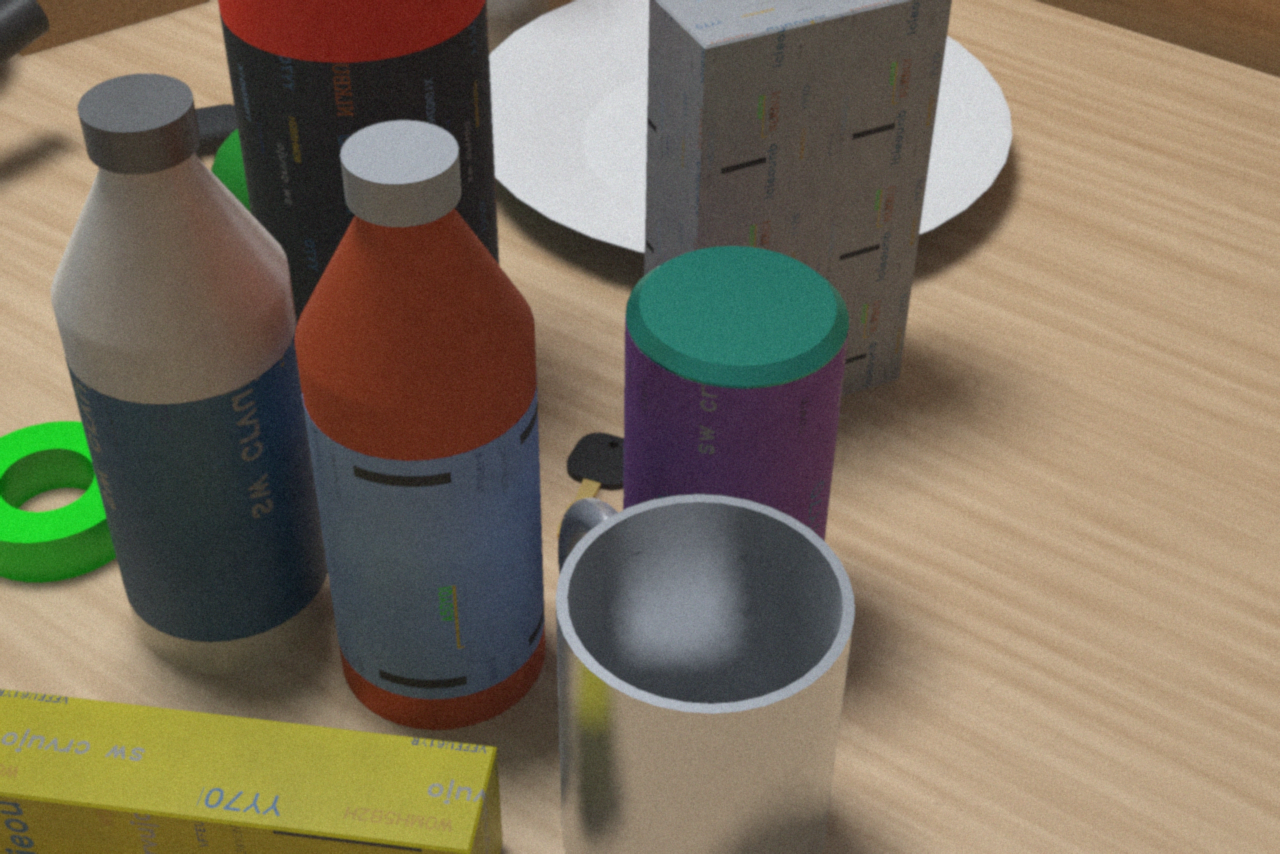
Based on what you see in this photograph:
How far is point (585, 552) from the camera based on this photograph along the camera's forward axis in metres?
0.479

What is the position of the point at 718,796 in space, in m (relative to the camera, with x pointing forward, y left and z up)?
(0.458, -0.020, -0.095)

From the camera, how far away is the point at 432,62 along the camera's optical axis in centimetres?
57.3

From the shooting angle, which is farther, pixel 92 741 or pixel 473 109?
pixel 473 109

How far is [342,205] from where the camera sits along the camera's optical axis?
1.956 feet

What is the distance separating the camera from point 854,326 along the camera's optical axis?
659 millimetres

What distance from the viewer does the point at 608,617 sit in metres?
0.507

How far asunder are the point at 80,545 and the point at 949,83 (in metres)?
0.448

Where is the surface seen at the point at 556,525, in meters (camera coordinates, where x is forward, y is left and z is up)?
(0.627, 0.029, -0.035)

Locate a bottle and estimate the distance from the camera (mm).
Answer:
[424, 443], 479 mm

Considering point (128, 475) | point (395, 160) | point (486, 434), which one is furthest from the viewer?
point (128, 475)

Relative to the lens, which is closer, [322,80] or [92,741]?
[92,741]

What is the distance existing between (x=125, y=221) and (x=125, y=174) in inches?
0.52

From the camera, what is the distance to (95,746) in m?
0.494

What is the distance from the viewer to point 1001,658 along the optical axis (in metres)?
0.583

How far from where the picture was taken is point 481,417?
1.578 feet

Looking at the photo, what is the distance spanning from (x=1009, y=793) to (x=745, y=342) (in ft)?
0.530

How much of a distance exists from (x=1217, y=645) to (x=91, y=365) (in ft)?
1.201
